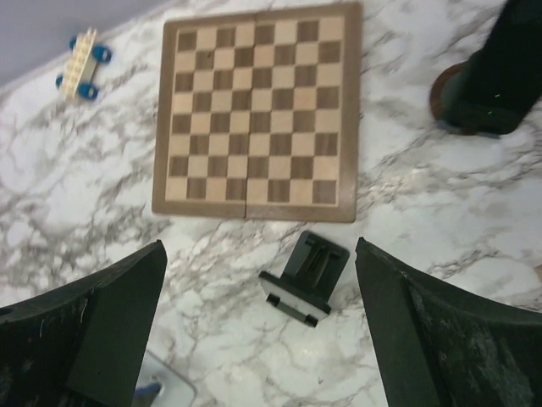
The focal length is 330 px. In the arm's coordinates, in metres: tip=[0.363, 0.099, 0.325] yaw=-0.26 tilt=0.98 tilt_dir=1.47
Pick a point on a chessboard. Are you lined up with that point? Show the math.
Chessboard: at (258, 99)
Where the gripper would land, going straight down: (321, 240)
Offset right in the image ≈ -0.079 m
Offset up in the image ≈ 0.191 m
Image right, in the arm's axes = (cos(yaw), sin(yaw)) = (cos(-0.26), sin(-0.26)) = (0.966, -0.257)
Image up, in the arm's axes = (-sin(yaw), cos(yaw)) = (0.257, 0.966)
Move = offset right * image right + offset up * image up = -0.079 * (0.966, -0.257) + 0.191 * (0.257, 0.966) = (-0.027, 0.205) m
Goal = tip + move = (0.363, 0.099) + (-0.027, 0.205) = (0.336, 0.304) m
Length of the move = sqrt((-0.027)^2 + 0.205^2) = 0.207 m
Lined up (within 0.02 m)? 0.207 >= 0.02, so no
